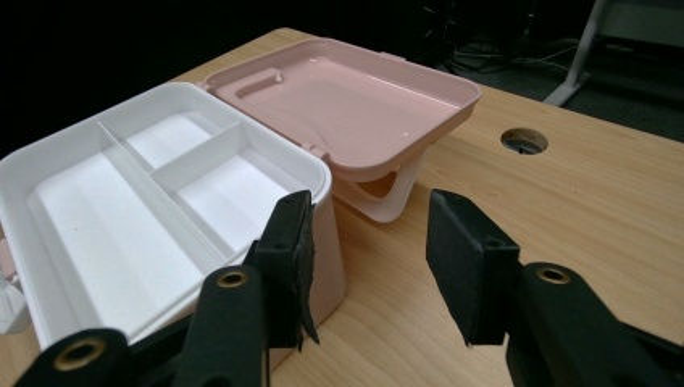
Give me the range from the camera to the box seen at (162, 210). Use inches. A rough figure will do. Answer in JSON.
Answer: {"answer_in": 9}
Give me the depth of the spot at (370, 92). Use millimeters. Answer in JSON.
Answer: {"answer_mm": 342}
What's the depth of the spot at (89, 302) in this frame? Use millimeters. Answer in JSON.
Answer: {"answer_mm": 191}
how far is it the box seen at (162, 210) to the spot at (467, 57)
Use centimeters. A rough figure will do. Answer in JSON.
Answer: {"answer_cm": 201}
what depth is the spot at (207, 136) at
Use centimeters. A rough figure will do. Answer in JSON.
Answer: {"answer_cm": 29}
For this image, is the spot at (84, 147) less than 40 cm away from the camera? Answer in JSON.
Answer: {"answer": true}
